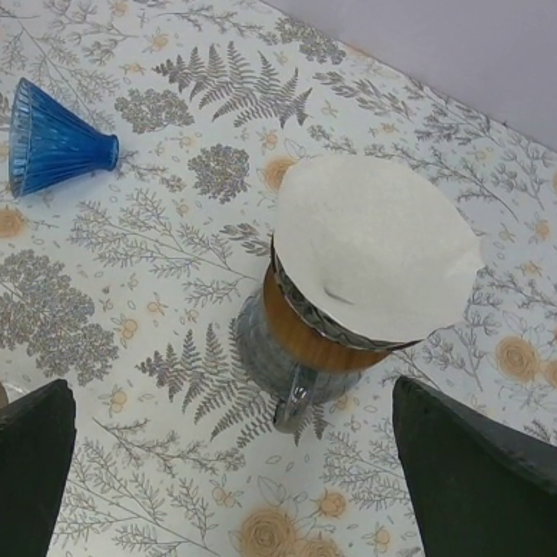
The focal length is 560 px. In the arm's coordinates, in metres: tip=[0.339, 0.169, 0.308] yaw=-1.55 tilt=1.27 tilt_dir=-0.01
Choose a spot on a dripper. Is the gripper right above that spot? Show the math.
Dripper: pixel (305, 348)
Where the gripper would land: (199, 499)
Gap right in the image ~ 0.061 m
Gap up in the image ~ 0.081 m
Image right, in the arm's axes = (cos(yaw), sin(yaw)) = (cos(-1.55), sin(-1.55)) = (0.021, -1.000)
Image up, in the arm's axes = (-sin(yaw), cos(yaw)) = (1.000, 0.021)
Move = gap right * image right + gap up * image up = 0.061 * (0.021, -1.000) + 0.081 * (1.000, 0.021) = (0.082, -0.059) m
Goal = tip + move = (0.339, 0.169) + (0.082, -0.059) = (0.421, 0.110) m
Length of the move = sqrt(0.082**2 + (-0.059)**2) = 0.101 m
Lined up (within 0.02 m)? 0.101 >= 0.02, so no
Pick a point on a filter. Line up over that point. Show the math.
Filter: pixel (375, 246)
Where the gripper would land: (199, 499)
Gap right in the image ~ 0.086 m
Gap up in the image ~ 0.114 m
Image right, in the arm's axes = (cos(yaw), sin(yaw)) = (cos(-1.55), sin(-1.55)) = (0.021, -1.000)
Image up, in the arm's axes = (-sin(yaw), cos(yaw)) = (1.000, 0.021)
Move = gap right * image right + gap up * image up = 0.086 * (0.021, -1.000) + 0.114 * (1.000, 0.021) = (0.116, -0.084) m
Goal = tip + move = (0.339, 0.169) + (0.116, -0.084) = (0.455, 0.085) m
Length of the move = sqrt(0.116**2 + (-0.084)**2) = 0.143 m
Lined up to begin with (within 0.02 m)? 0.143 >= 0.02, so no
